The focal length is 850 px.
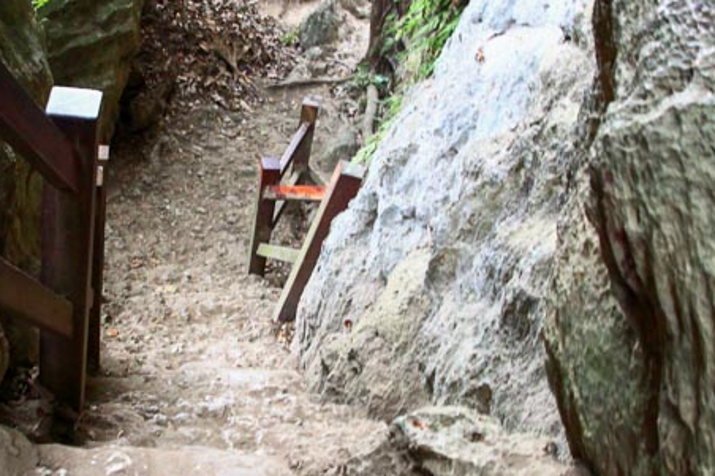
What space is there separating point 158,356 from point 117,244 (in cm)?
404

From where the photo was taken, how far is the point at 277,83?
12.9 metres

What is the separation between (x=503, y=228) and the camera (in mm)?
3586

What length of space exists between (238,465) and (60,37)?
8304 millimetres

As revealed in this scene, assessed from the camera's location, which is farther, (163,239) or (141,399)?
(163,239)

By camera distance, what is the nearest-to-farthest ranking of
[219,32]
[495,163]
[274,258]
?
[495,163] < [274,258] < [219,32]

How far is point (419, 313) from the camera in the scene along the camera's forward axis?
13.3 ft

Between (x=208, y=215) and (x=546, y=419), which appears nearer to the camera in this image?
(x=546, y=419)

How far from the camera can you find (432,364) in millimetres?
3687

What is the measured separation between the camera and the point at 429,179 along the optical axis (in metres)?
4.74

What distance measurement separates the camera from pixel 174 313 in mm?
7332

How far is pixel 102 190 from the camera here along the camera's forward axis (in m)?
4.52

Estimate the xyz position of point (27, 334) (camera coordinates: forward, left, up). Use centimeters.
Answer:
(402, 162, -48)

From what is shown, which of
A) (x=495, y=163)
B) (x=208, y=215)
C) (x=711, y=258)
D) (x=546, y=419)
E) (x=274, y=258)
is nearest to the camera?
(x=711, y=258)

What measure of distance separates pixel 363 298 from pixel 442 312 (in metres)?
1.16

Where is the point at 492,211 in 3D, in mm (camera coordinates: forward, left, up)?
(3749, -562, 115)

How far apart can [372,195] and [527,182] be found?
6.96ft

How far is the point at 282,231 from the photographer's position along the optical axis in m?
9.88

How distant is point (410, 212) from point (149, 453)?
2364 millimetres

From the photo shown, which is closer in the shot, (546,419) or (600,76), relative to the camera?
(600,76)

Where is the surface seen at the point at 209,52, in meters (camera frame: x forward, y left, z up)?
(12.73, 2.26, 2.80)

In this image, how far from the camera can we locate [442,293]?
394 centimetres

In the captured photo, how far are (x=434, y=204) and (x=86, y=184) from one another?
191 centimetres
